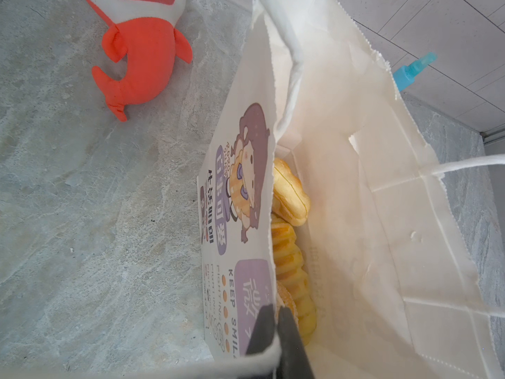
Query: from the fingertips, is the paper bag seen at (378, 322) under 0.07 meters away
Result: no
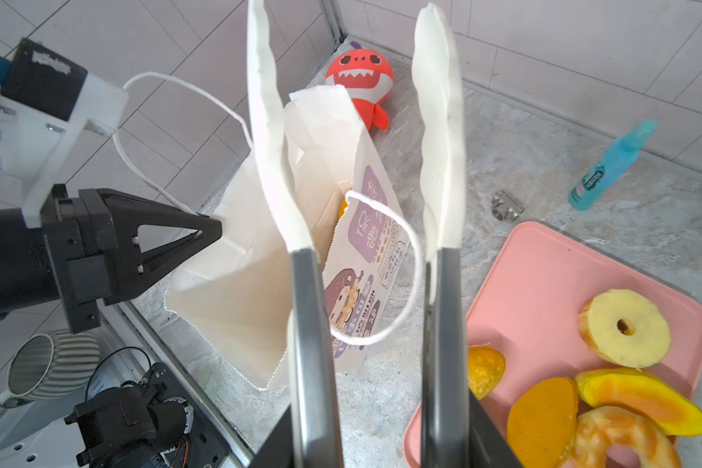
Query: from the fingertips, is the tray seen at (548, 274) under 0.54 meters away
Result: yes
